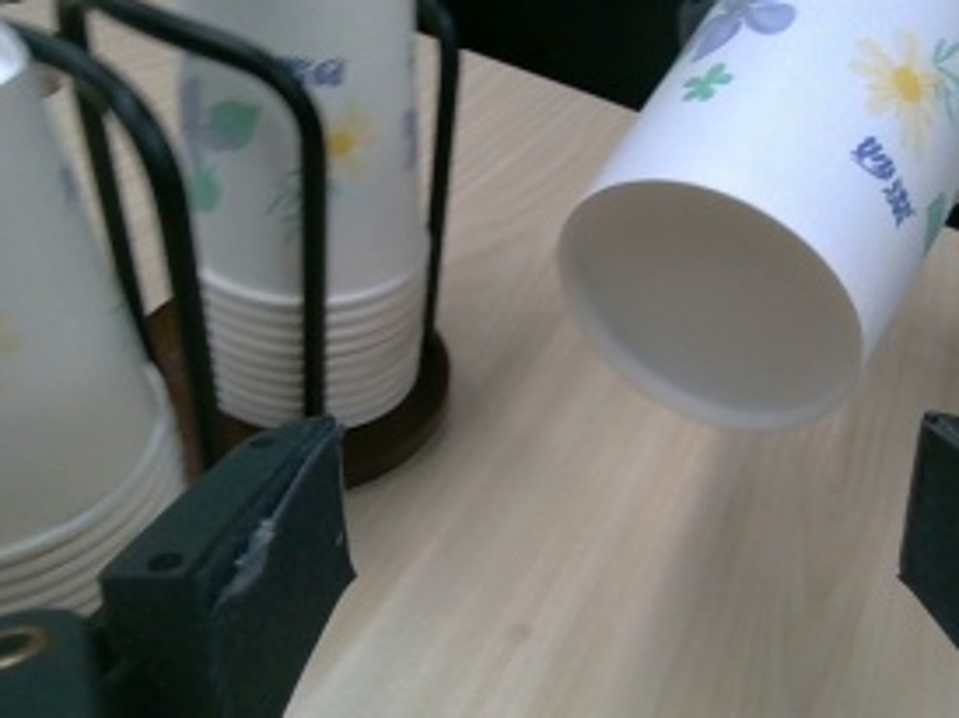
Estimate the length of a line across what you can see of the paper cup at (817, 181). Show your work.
Physical size: about 5.2 cm
Endpoints: (654, 91), (930, 244)
Size in the image = sqrt((930 - 654)^2 + (244 - 91)^2) = 316 px
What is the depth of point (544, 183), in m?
0.418
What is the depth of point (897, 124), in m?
0.117
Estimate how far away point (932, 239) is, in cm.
12.8
